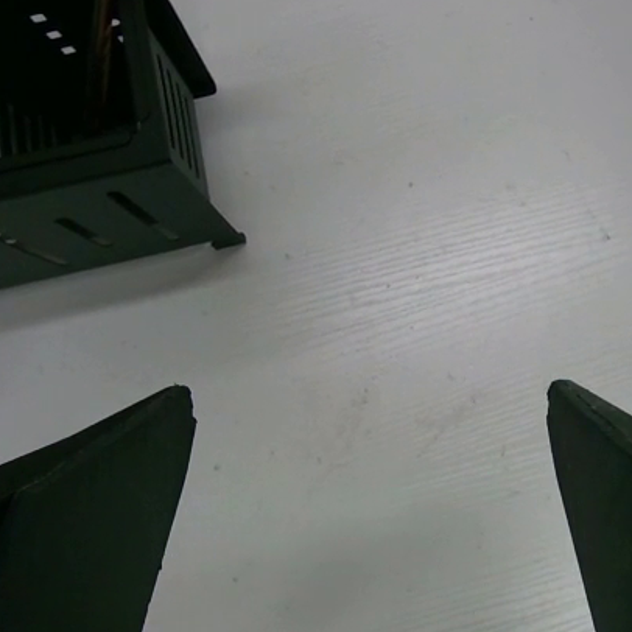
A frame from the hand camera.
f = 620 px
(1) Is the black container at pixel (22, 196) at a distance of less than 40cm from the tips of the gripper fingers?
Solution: yes
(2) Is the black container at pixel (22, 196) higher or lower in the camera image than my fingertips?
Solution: higher
